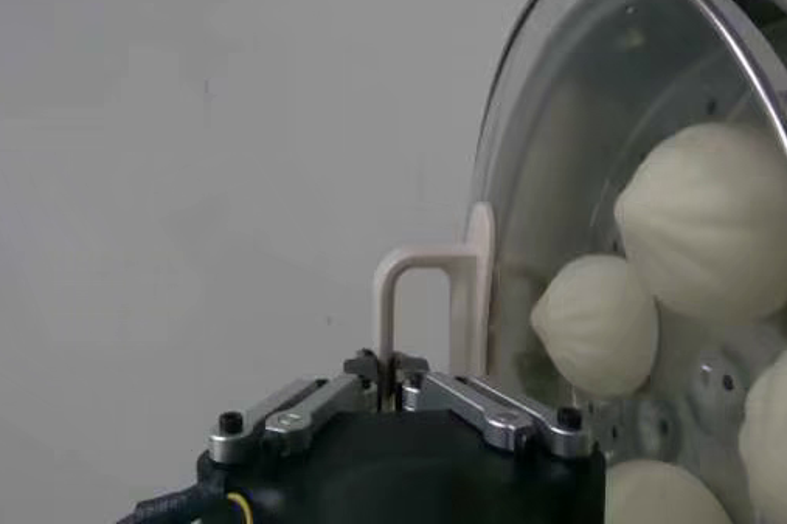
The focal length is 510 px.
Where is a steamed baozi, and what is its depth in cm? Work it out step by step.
Position in the image: (595, 324)
Edge pixels: (562, 269), (640, 386)
Size in pixels = √((640 − 562)² + (386 − 269)²) = 141 px
Real size ≈ 7.2 cm
Depth = focal length × real size / size in pixels = 510 × 7.2 / 141 = 26.0 cm
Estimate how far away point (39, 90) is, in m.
0.51
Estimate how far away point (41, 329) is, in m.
0.53
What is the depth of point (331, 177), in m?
0.51
